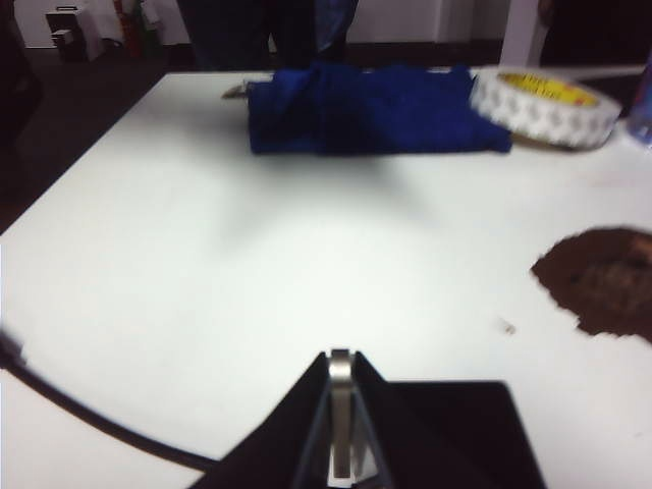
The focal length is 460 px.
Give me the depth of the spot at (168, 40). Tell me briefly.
The depth is 346 centimeters.
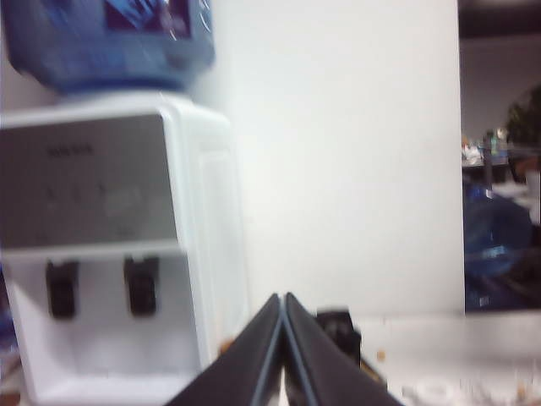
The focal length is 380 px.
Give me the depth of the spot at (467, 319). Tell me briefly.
The depth is 67 centimeters.
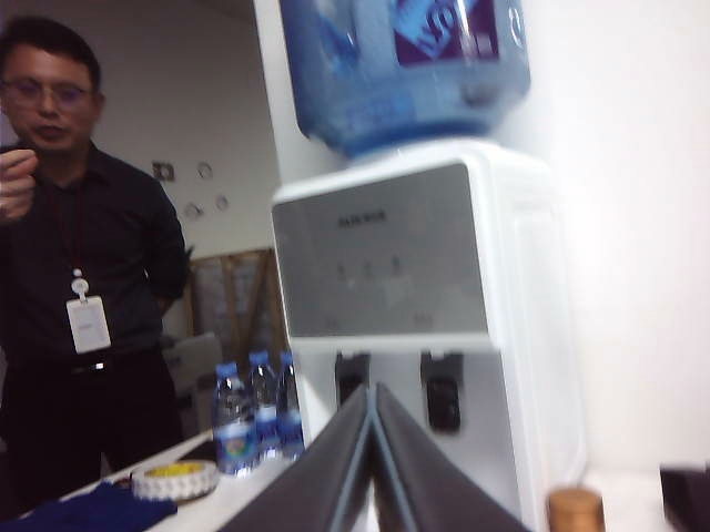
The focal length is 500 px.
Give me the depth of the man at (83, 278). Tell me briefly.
The depth is 100 centimeters.
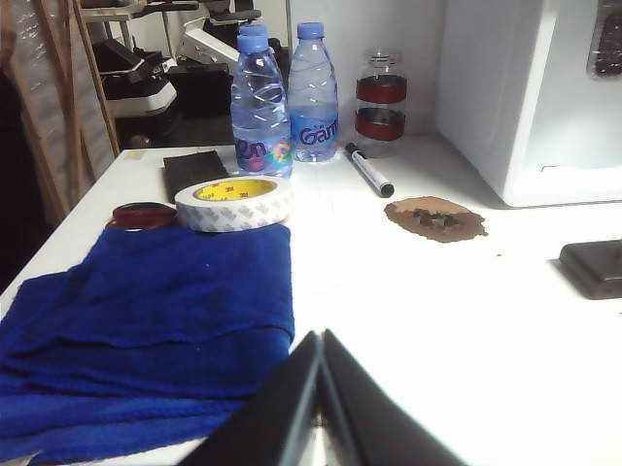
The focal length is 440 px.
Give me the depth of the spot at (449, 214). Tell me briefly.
The depth is 45 centimeters.
